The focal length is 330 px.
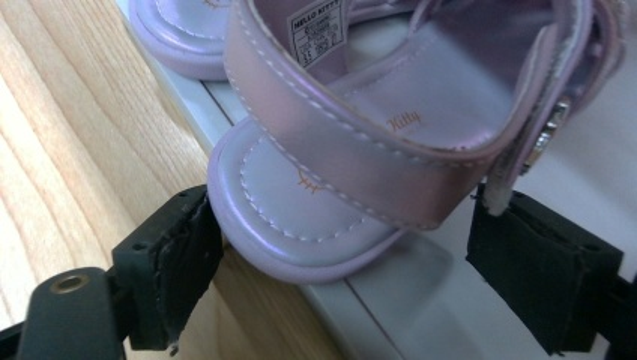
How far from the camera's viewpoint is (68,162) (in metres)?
0.109

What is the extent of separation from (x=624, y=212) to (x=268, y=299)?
0.455 ft

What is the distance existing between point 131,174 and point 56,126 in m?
0.034

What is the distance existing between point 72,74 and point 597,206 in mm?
209

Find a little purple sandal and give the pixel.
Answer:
[361, 171]

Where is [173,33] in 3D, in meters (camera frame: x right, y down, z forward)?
(-0.052, -0.052, 0.116)

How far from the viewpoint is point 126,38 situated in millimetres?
135

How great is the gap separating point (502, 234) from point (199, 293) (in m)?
0.072

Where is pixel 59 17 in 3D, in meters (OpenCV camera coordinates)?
(-0.108, -0.068, 0.136)

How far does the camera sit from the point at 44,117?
115 mm

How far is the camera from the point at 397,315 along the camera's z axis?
0.100 m

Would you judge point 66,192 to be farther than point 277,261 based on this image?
Yes

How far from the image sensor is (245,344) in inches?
3.65

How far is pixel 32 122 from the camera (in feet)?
0.373

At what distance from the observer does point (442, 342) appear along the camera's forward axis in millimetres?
98

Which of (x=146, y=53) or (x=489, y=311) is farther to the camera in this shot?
(x=146, y=53)

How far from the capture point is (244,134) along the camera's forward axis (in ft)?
0.271
